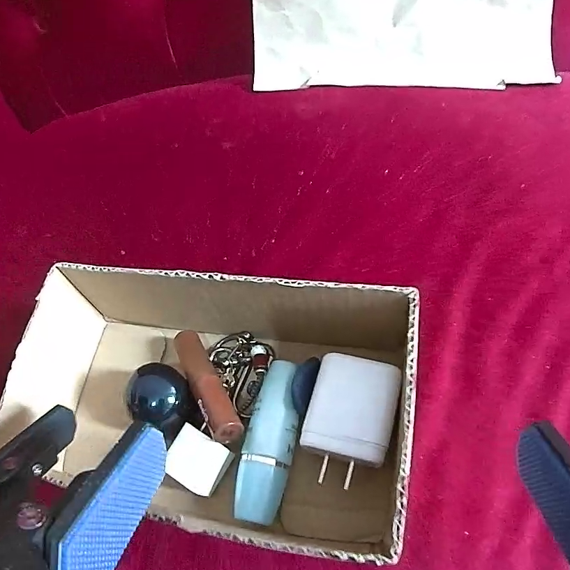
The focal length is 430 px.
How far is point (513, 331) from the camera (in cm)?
24.7
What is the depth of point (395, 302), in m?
0.197
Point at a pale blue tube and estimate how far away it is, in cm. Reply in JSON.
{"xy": [273, 429], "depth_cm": 20.5}
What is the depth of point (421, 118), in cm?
34.0
